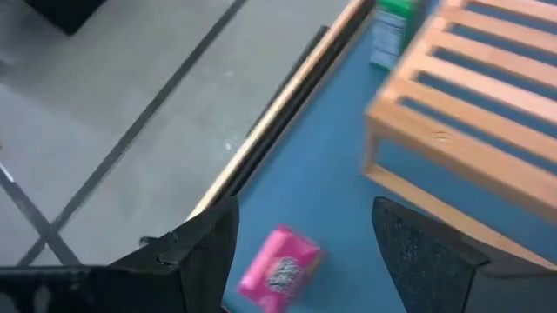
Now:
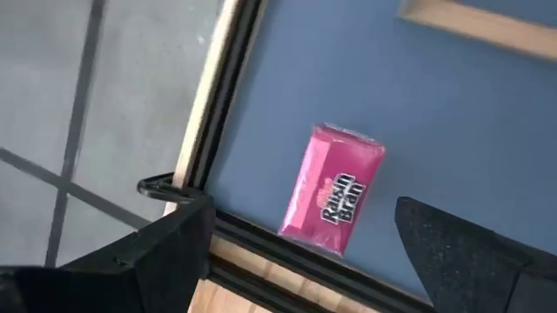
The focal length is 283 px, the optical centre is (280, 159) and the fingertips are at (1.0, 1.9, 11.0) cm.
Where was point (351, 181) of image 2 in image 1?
[292, 263]
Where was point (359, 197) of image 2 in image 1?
[296, 276]
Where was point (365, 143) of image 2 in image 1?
[307, 242]
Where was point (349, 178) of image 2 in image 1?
[291, 260]
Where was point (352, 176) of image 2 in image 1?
[294, 259]
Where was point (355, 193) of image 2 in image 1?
[293, 272]
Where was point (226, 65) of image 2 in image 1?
[240, 172]
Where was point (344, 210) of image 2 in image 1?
[282, 283]
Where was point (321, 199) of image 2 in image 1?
[270, 271]
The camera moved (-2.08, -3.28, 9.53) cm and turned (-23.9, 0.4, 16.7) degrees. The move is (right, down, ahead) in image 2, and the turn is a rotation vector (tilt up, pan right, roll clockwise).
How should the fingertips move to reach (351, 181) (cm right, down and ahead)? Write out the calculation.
In image 1: (292, 263)
Lens distortion: small
With the camera's turn undone = (292, 263) rotated by (23.9, -0.4, -16.7) degrees = (300, 135)
Disparity in x = 300 - 351 = -51 px
Pixels from centre = 300 - 280 = 20 px
Depth = (focal length * move right - pixels from centre * move ahead) / disparity = (283 * (-2.08) - 20 * 9.53) / (-51) = (-588.64 - 190.6) / (-51) = -779.24 / (-51) = 15.3 cm
Right of the camera = (x - centre x) * depth / focal length = (351 - 280) * 15.3 / 283 = 3.8 cm
Down from the camera = (y - centre y) * depth / focal length = (181 - 159) * 15.3 / 283 = 1.2 cm
From the fingertips = (right, down, depth) - fingertips = (3.8, 1.2, 15.3) - (1.0, 1.9, 11.0) = (2.8, -0.7, 4.3) cm
Is that point where the fingertips would close? no
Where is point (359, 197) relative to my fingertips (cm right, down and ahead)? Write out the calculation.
In image 1: (296, 276)
Lens distortion: small
With the camera's turn undone = (296, 276) rotated by (23.9, -0.4, -16.7) degrees = (307, 145)
Disparity in x = 307 - 359 = -52 px
Pixels from centre = 307 - 280 = 27 px
Depth = (focal length * move right - pixels from centre * move ahead) / disparity = (283 * (-2.08) - 27 * 9.53) / (-52) = (-588.64 - 257.31) / (-52) = -845.95 / (-52) = 16.3 cm
Right of the camera = (x - centre x) * depth / focal length = (359 - 280) * 16.3 / 283 = 4.6 cm
Down from the camera = (y - centre y) * depth / focal length = (197 - 159) * 16.3 / 283 = 2.2 cm
From the fingertips = (right, down, depth) - fingertips = (4.6, 2.2, 16.3) - (1.0, 1.9, 11.0) = (3.6, 0.3, 5.3) cm
Is that point where the fingertips would close? no
